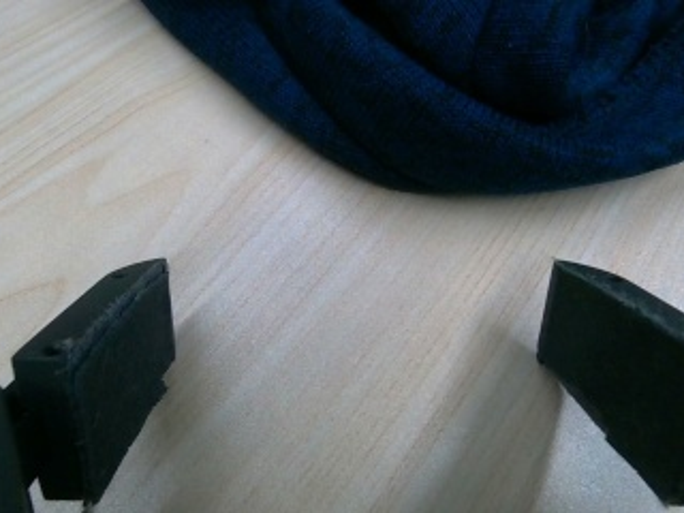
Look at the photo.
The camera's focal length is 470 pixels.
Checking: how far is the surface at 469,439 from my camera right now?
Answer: Roughly 0.101 m
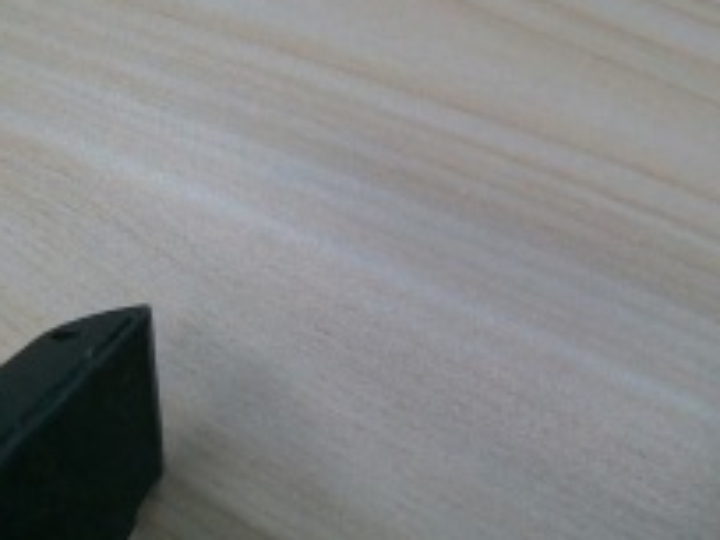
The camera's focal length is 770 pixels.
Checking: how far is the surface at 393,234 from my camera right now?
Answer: Roughly 0.120 m
